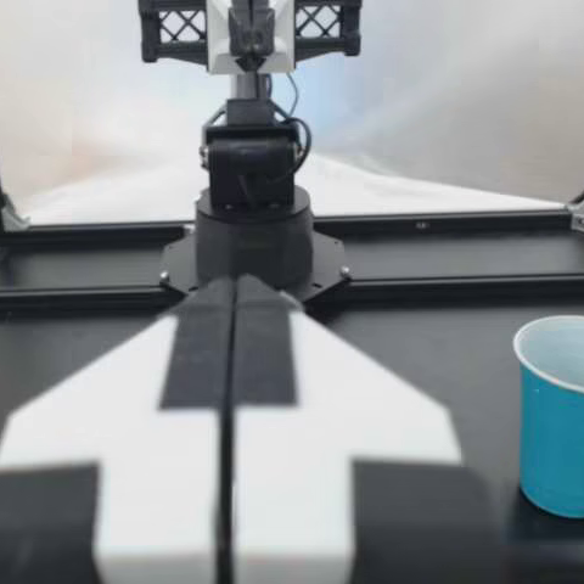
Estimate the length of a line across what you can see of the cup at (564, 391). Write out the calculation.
True span ~ 14.1 cm
Endpoints: (564, 315), (564, 517)
Apparent span = 517 - 315 = 202 px
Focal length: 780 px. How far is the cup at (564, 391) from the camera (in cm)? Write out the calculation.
Distance = focal length * true span / apparent span = 780 * 14.1 / 202 = 54.4 cm
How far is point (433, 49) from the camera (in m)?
1.026
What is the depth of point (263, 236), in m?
0.782
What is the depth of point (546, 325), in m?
0.554
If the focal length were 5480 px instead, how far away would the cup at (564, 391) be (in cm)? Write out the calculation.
Distance = focal length * true span / apparent span = 5480 * 14.1 / 202 = 382.5 cm
